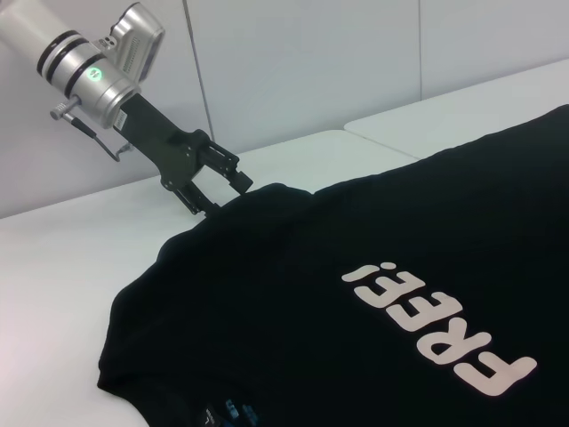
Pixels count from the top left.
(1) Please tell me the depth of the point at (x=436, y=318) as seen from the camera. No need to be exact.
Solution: approximately 41 cm
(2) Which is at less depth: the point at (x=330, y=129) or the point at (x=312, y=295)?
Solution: the point at (x=312, y=295)
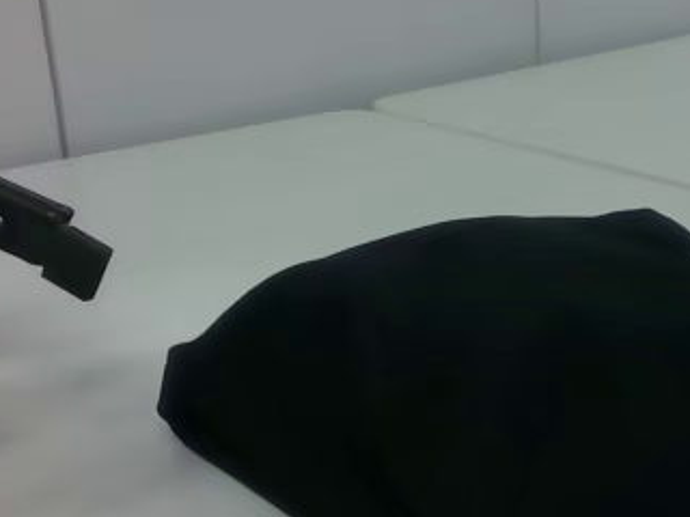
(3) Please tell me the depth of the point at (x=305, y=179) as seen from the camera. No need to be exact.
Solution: approximately 73 cm
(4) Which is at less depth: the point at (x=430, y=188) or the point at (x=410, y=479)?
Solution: the point at (x=410, y=479)
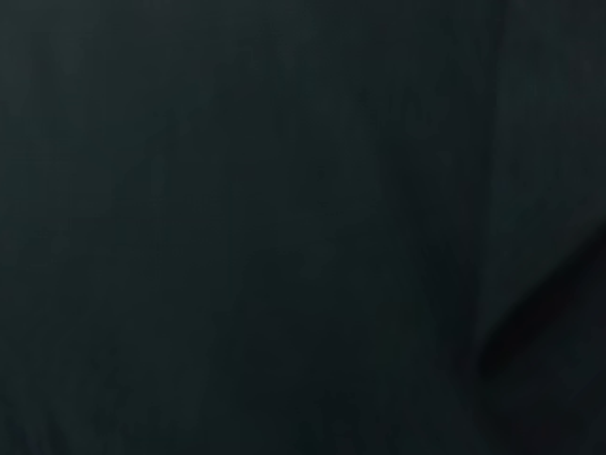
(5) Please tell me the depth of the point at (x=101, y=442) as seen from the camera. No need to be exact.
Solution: approximately 26 cm
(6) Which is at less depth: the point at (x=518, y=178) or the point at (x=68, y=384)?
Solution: the point at (x=518, y=178)
